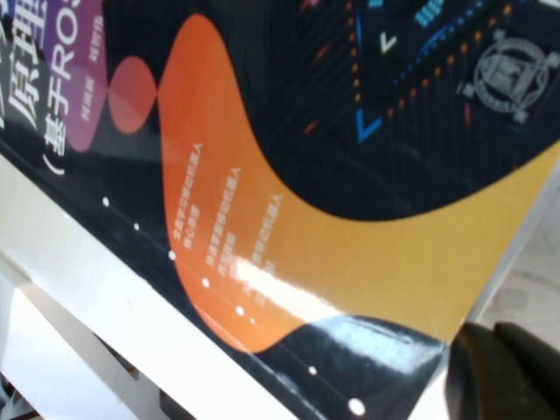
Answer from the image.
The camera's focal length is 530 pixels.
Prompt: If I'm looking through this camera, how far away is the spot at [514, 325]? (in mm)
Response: 114 mm

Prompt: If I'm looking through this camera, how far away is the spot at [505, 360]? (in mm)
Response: 97 mm

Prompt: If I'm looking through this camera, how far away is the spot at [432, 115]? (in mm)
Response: 106 mm

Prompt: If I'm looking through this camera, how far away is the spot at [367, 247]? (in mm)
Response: 122 mm

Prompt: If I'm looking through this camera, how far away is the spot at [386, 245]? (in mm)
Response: 119 mm

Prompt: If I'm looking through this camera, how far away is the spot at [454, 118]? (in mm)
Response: 103 mm

